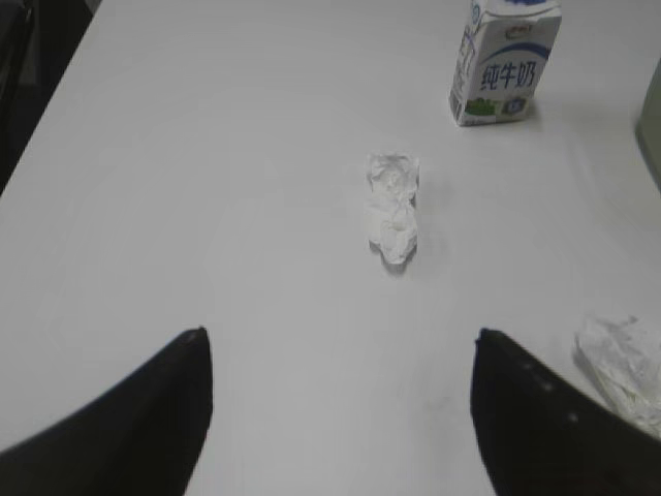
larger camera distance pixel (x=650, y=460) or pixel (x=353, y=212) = Pixel (x=353, y=212)
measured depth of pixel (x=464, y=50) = 43 cm
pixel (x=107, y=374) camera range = 33 cm
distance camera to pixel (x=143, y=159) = 44 cm
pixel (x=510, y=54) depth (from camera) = 41 cm
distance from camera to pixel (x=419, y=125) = 46 cm
